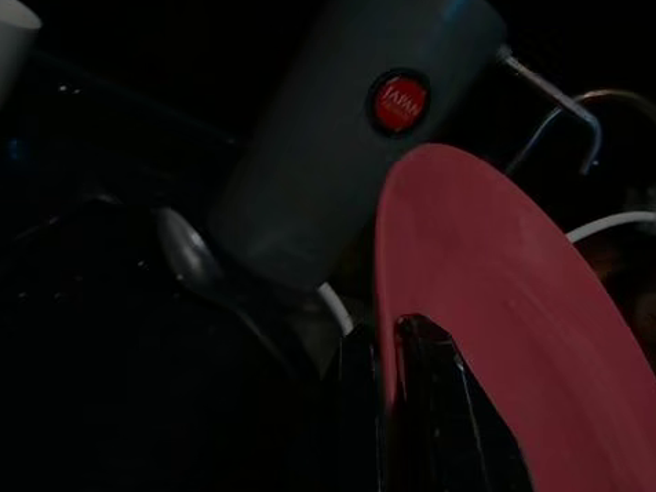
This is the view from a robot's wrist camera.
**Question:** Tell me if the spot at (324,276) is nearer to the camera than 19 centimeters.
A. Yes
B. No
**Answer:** B.

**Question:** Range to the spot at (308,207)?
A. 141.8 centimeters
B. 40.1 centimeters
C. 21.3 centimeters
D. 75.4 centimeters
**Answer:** B.

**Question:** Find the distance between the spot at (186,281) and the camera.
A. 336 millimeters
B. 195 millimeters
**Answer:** A.

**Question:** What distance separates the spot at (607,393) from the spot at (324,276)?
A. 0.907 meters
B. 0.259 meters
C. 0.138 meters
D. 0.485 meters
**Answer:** B.

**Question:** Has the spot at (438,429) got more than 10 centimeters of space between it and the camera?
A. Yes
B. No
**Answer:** B.

